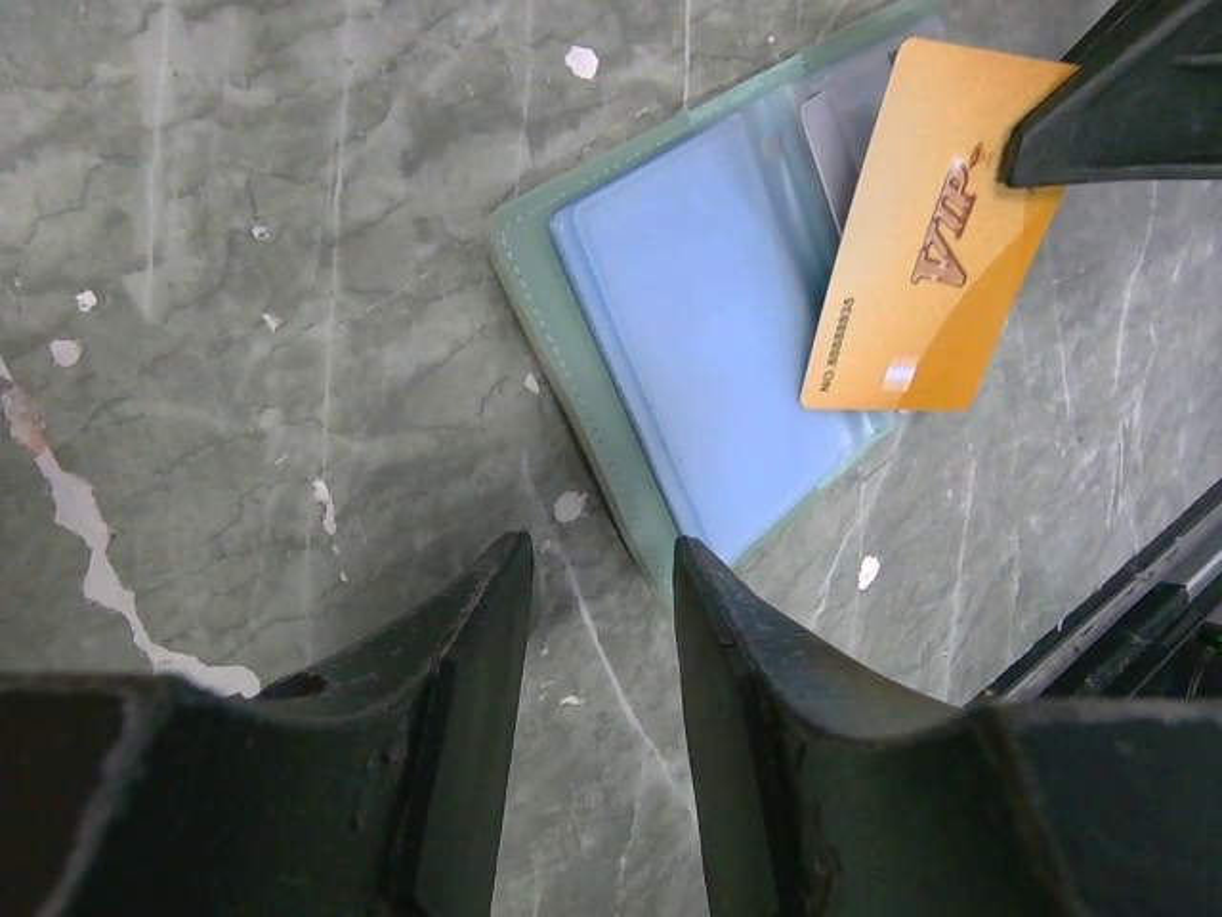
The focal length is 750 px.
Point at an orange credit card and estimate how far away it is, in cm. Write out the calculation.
Position in the image: (940, 243)
Edges: (899, 407), (998, 52)
Size in pixels = √((998 - 899)² + (407 - 52)²) = 369 px
Real size ≈ 8.5 cm
Depth = focal length × real size / size in pixels = 750 × 8.5 / 369 = 17.3 cm
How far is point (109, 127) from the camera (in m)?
0.12
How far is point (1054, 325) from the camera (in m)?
0.26
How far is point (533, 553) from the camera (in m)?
0.17
